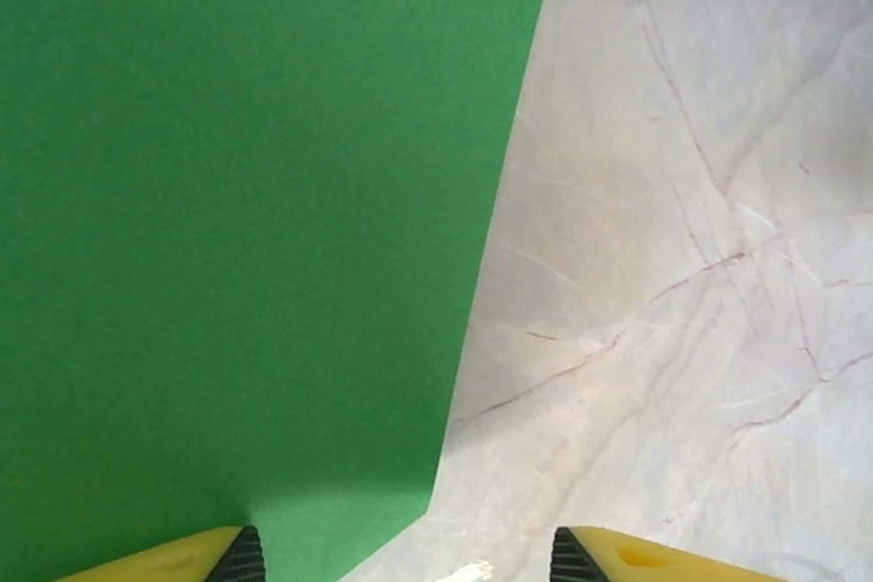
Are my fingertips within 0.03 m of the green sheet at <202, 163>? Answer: no
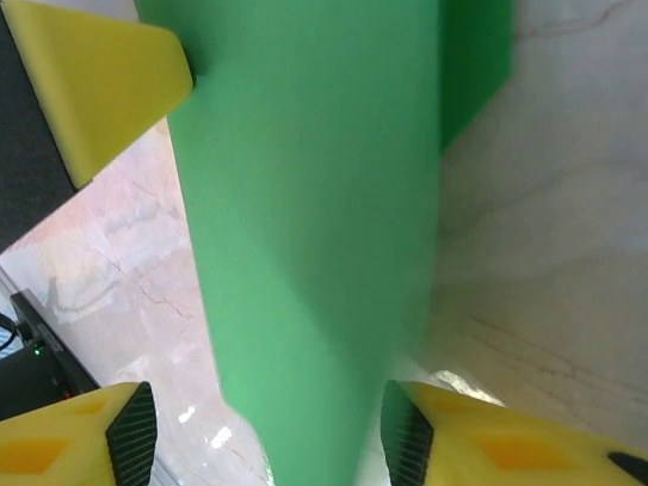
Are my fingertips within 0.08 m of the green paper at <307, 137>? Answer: yes
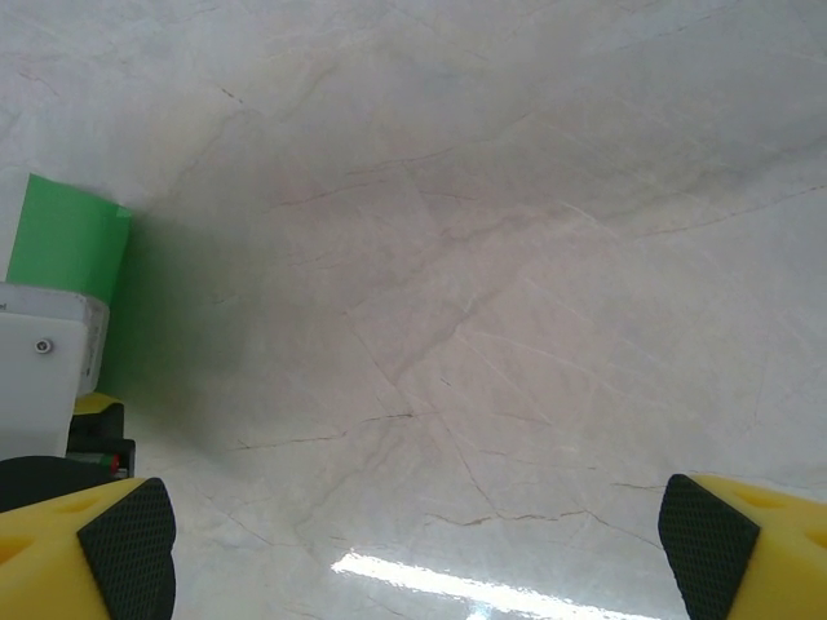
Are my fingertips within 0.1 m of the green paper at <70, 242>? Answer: no
